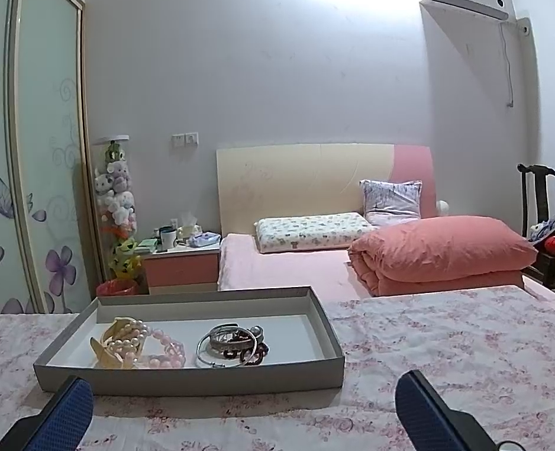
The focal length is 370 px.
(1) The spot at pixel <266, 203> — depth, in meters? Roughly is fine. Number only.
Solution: 2.29
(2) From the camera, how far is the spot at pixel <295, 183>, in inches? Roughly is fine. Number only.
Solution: 90
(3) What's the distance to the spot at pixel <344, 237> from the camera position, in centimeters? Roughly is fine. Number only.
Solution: 193
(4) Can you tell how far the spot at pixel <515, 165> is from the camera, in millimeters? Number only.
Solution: 2521
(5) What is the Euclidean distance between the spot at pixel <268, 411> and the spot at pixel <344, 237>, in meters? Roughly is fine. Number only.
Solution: 1.68
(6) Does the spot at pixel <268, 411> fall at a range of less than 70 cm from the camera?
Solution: yes
